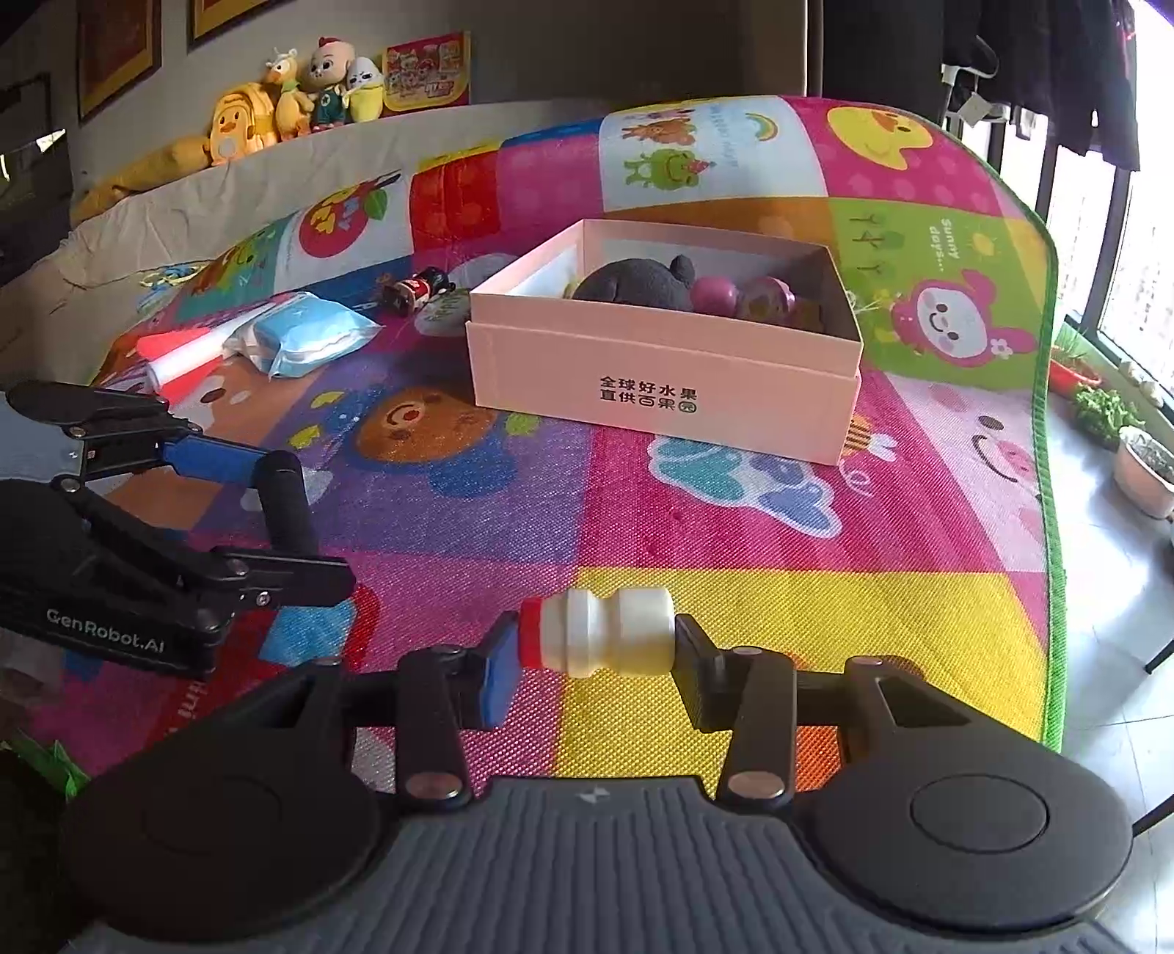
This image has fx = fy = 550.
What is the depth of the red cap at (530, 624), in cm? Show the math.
Actual size ≈ 1.7 cm
Edge pixels: (530, 598), (530, 668)
Apparent size = 668 - 598 = 70 px
Distance = focal length * actual size / apparent size = 550 * 1.7 / 70 = 13.4 cm
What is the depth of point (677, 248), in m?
0.395
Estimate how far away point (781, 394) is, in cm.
24.5
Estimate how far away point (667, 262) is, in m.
0.404
